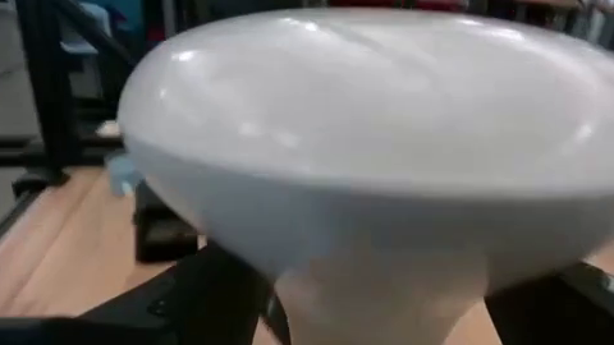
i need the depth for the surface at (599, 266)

Around 44.3 centimeters.

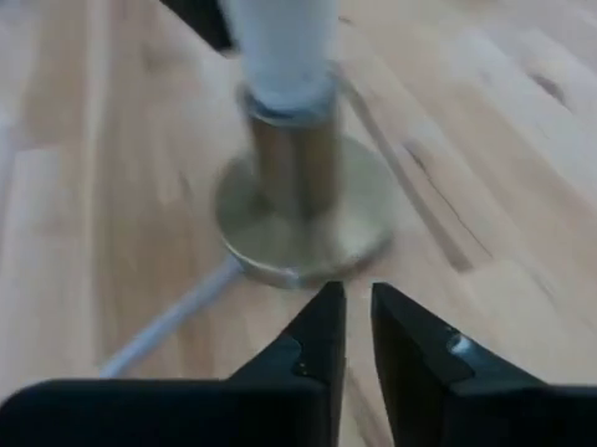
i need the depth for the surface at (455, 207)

Around 21.6 centimeters.

